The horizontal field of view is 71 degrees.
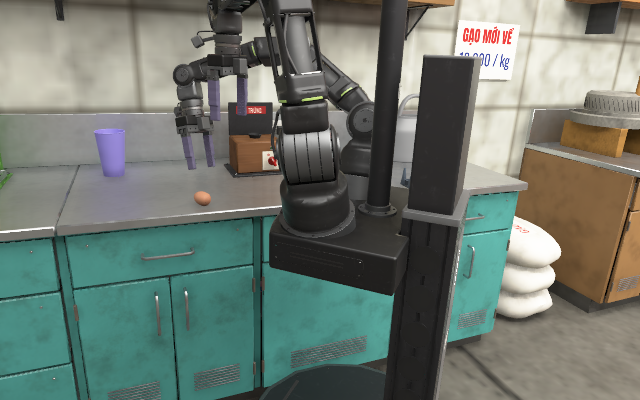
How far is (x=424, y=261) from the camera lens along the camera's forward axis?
90.3cm

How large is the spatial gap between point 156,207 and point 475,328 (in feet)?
4.703

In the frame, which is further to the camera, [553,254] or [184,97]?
[553,254]

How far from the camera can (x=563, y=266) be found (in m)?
2.471

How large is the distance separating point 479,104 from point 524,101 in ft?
1.057

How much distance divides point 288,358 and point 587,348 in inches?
56.83

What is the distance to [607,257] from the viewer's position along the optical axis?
2231 mm

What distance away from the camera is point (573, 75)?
2.630 meters

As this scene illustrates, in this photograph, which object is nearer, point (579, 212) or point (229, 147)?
point (229, 147)

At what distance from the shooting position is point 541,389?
1.806 metres

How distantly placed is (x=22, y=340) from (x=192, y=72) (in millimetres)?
891

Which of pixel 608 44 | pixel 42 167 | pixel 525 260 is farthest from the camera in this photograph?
pixel 608 44

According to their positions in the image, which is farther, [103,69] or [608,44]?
[608,44]

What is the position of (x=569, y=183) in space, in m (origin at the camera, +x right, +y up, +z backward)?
(1.340, 0.089, -2.394)

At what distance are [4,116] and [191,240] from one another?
909 mm

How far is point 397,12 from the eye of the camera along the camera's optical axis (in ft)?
2.876

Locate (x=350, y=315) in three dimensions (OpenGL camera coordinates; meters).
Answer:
(0.114, -0.431, -1.664)

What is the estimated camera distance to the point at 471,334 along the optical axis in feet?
6.424

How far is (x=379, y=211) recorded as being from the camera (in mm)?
1003

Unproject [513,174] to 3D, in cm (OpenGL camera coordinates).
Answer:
(116.9, 15.4, -269.3)

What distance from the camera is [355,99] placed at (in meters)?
1.163

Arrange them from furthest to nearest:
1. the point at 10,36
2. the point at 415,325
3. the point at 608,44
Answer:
the point at 608,44
the point at 10,36
the point at 415,325

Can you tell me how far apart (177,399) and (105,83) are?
119.7 cm
